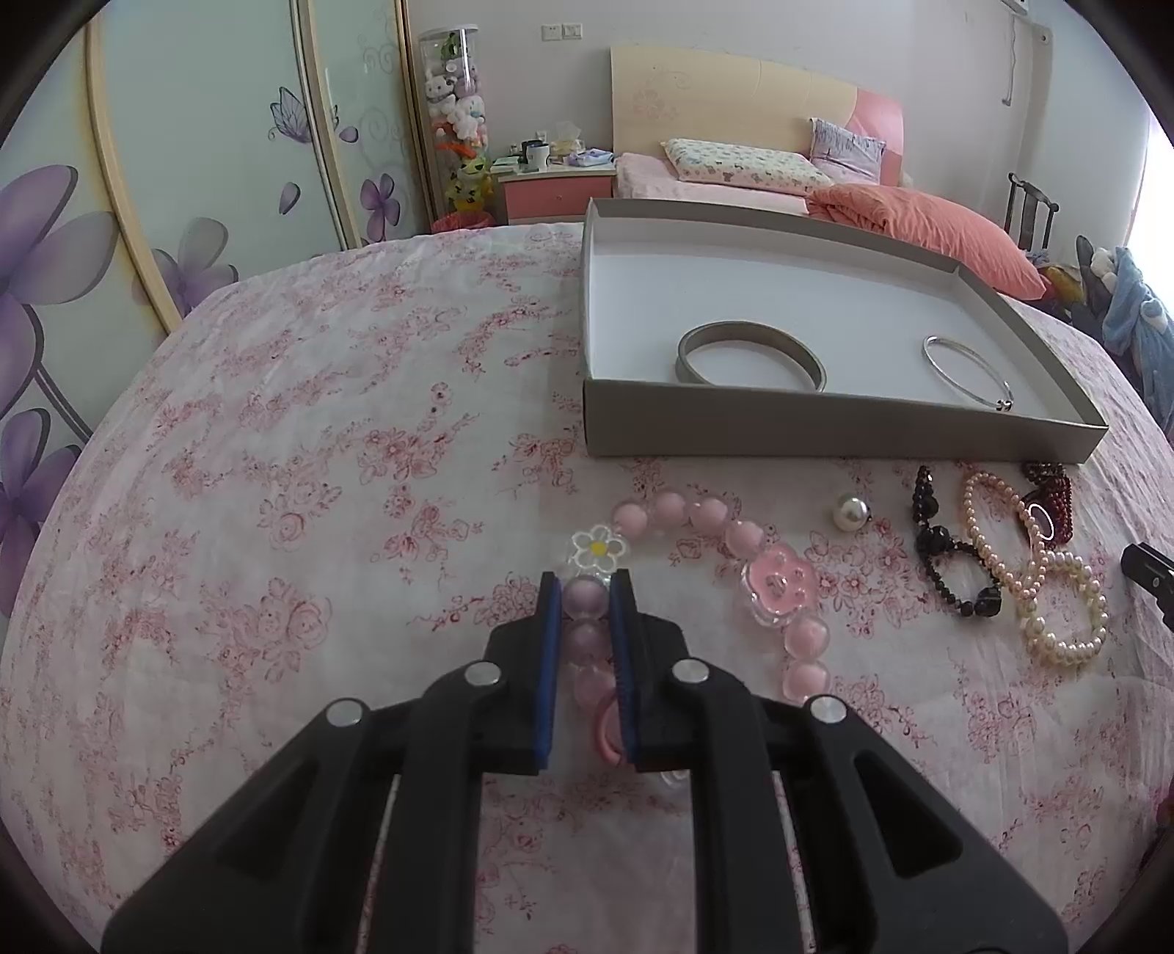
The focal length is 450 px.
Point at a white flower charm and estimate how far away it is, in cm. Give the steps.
Pixel: (601, 548)
Endpoints: (573, 546), (626, 553)
Span in the image = √((626 - 573)² + (553 - 546)²) = 53 px
Physical span ≈ 1.6 cm
Distance from the camera = focal length · physical span / span in the image = 450 · 1.6 / 53 = 13.6 cm
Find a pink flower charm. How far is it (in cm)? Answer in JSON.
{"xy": [780, 584], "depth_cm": 12.5}
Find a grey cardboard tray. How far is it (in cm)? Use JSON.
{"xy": [666, 269], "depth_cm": 25.5}
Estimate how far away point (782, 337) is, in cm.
19.5
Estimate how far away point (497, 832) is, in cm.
8.6
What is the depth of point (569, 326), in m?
0.218
